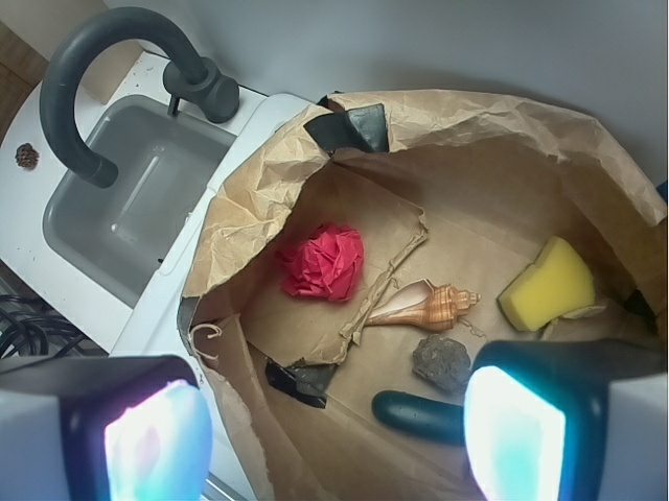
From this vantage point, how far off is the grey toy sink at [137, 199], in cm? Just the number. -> 40.7
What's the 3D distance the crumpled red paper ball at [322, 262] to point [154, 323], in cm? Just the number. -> 16.0
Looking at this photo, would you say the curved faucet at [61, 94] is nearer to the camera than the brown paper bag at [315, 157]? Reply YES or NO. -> NO
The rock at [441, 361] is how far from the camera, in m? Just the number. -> 0.207
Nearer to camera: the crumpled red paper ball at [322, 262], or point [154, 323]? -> crumpled red paper ball at [322, 262]
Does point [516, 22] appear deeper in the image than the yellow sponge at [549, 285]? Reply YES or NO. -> NO
